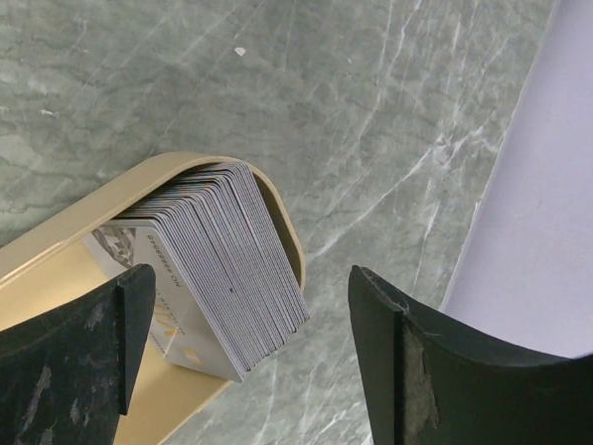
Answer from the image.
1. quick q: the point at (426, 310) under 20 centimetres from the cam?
Yes.
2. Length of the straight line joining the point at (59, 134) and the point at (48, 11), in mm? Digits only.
46
